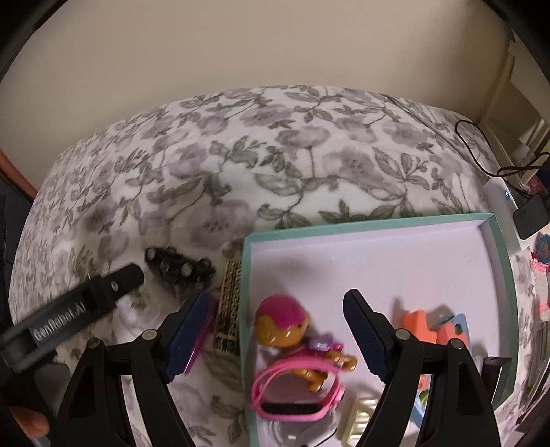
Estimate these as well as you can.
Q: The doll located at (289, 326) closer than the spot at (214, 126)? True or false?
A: true
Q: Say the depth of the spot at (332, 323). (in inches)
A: 6 in
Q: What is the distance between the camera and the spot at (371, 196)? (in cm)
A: 20 cm
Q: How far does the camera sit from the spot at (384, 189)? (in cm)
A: 20 cm
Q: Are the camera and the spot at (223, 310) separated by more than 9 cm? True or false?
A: true
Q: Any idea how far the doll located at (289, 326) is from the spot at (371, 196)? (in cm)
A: 15 cm
